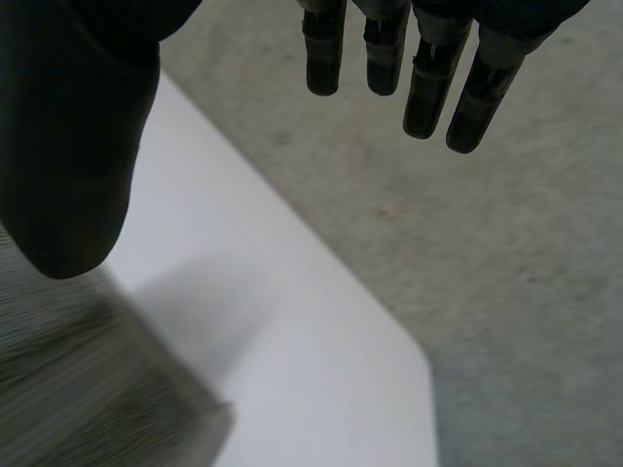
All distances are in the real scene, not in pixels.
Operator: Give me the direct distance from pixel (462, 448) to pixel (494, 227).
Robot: The distance of pixel (462, 448) from pixel (494, 227) is about 42.1 cm.
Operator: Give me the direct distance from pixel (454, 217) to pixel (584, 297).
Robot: The distance of pixel (454, 217) from pixel (584, 297) is about 22.8 cm.
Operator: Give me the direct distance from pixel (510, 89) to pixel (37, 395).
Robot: The distance of pixel (510, 89) from pixel (37, 395) is about 60.6 cm.
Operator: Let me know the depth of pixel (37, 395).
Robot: In camera coordinates, pixel (37, 395) has a depth of 19.4 cm.
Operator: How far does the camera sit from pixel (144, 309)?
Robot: The estimated depth of pixel (144, 309) from the camera is 28.1 cm.
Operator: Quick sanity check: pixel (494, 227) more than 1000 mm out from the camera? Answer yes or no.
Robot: no
